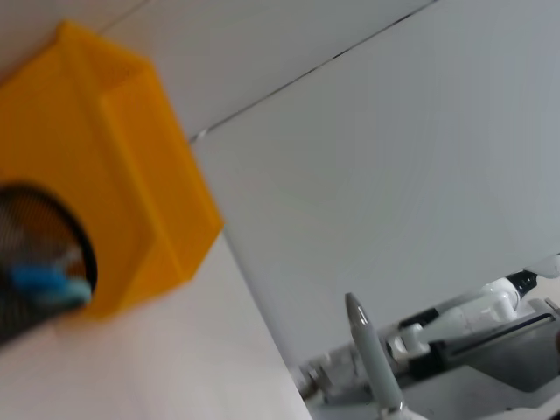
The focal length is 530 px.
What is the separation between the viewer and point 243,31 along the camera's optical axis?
58.6cm

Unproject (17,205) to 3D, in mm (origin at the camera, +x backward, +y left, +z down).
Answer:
(-332, 158, -4)

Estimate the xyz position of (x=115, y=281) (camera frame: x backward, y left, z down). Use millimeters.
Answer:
(-421, 125, 54)

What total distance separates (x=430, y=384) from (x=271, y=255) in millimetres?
1333

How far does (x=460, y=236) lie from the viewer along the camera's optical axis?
0.775 metres

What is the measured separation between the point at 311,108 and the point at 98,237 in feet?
1.560

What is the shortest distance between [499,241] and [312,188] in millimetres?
278

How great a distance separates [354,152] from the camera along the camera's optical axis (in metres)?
0.806

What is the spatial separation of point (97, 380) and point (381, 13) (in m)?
0.571

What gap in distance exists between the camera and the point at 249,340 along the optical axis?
2.491ft

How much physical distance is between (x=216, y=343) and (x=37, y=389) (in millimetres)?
297

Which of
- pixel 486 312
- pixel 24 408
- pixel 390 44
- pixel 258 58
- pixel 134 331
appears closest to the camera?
pixel 24 408

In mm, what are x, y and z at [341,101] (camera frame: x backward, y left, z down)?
(-807, -102, -169)

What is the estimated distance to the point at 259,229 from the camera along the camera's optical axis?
85.3 centimetres

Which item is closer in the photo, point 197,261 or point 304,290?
point 197,261

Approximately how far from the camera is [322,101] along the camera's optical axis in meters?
0.814

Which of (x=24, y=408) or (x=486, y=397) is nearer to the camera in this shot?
(x=24, y=408)

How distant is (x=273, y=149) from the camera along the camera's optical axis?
840mm

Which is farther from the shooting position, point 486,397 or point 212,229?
point 486,397

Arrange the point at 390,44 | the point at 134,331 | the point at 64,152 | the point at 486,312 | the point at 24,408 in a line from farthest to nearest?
the point at 486,312
the point at 390,44
the point at 134,331
the point at 64,152
the point at 24,408

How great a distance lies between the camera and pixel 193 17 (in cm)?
51.1

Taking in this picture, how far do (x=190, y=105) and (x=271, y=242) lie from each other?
25.5cm

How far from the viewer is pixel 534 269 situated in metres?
1.903
